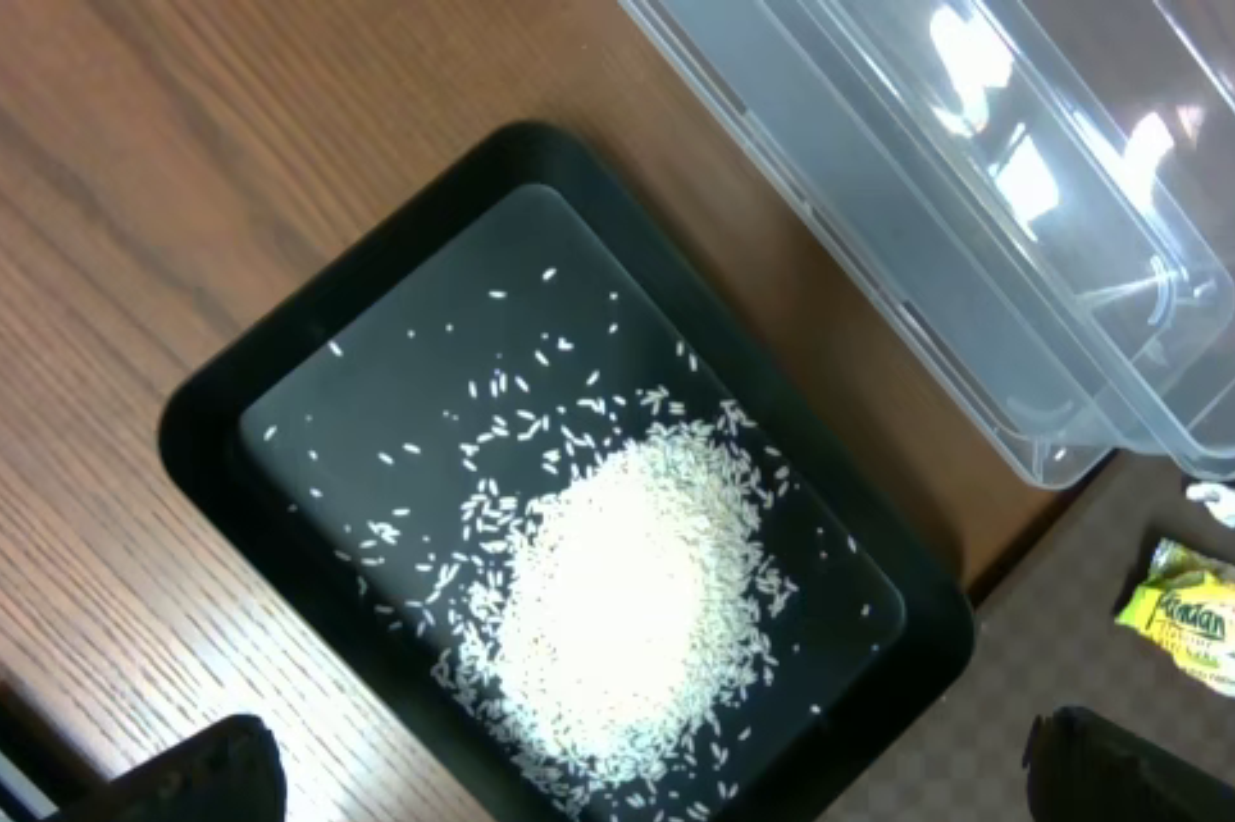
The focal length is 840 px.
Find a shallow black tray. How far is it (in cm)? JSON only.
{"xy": [326, 380], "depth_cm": 32.5}
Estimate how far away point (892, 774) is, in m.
0.356
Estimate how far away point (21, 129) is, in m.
0.313
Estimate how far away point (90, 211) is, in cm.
31.6
